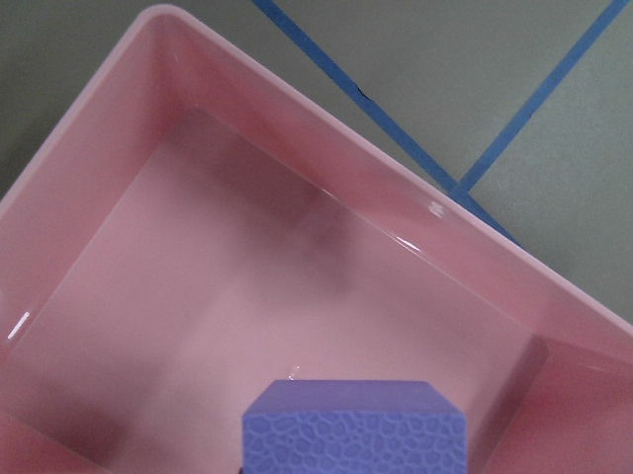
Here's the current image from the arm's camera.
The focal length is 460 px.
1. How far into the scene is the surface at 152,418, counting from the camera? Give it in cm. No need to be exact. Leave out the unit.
29
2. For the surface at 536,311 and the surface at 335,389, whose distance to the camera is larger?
surface at 536,311
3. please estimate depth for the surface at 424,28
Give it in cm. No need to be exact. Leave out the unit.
32
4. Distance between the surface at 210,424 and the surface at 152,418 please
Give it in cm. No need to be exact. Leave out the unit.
4
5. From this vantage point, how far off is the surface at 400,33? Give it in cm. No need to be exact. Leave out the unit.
32
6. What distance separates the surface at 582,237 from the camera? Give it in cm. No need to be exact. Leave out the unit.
33
